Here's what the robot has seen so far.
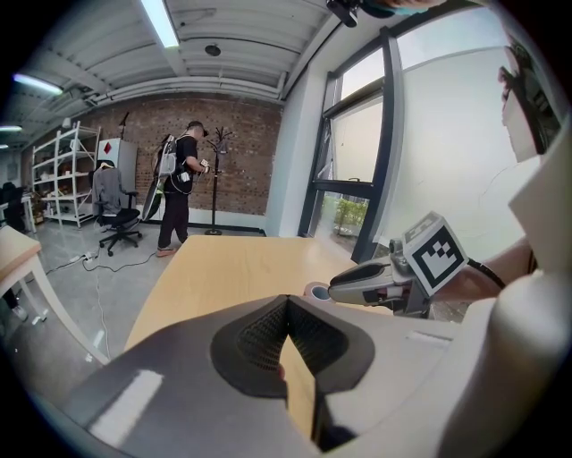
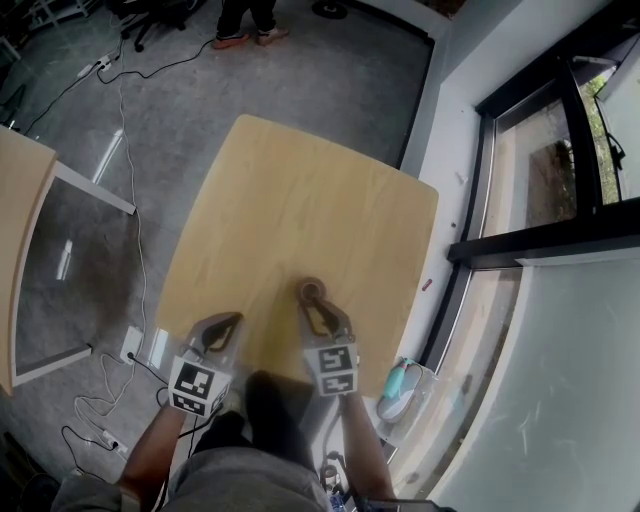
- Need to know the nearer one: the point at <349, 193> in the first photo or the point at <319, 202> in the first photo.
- The point at <349, 193> in the first photo
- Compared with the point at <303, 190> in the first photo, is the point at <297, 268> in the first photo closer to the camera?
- Yes
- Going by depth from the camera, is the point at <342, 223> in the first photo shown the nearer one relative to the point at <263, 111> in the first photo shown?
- Yes
